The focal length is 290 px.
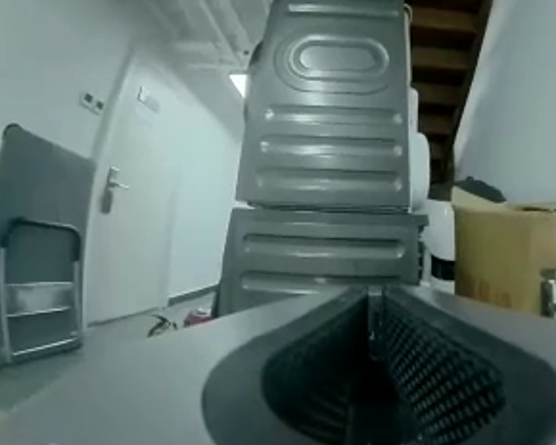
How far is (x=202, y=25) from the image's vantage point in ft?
6.98

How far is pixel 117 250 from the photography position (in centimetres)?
228.6

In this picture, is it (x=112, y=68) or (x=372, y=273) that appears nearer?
(x=372, y=273)

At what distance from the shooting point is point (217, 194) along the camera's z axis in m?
3.68

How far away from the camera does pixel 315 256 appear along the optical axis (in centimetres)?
75.0

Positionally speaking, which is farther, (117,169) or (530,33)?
(117,169)

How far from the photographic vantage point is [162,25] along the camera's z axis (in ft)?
7.35

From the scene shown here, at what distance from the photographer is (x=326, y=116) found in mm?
765

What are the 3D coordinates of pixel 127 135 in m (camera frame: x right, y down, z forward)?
(-1.218, -0.623, 2.252)

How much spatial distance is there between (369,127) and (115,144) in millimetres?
2080

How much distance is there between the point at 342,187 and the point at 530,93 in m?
1.28

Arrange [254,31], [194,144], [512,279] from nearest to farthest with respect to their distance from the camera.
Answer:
[512,279] < [254,31] < [194,144]

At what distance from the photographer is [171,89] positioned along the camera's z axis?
265.0cm

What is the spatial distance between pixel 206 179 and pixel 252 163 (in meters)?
2.75

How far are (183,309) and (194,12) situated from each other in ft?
8.25

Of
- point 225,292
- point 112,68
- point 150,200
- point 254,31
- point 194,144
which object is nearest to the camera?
point 225,292

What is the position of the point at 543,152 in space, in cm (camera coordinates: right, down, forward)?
(126.2, -28.1, 97.6)

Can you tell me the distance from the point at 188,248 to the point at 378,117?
2781 millimetres

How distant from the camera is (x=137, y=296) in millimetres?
2479

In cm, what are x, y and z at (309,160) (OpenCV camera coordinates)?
(8.0, -16.5, 76.7)

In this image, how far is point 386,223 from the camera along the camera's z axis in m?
0.71

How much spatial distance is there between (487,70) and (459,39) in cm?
34.5

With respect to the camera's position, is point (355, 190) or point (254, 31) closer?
point (355, 190)
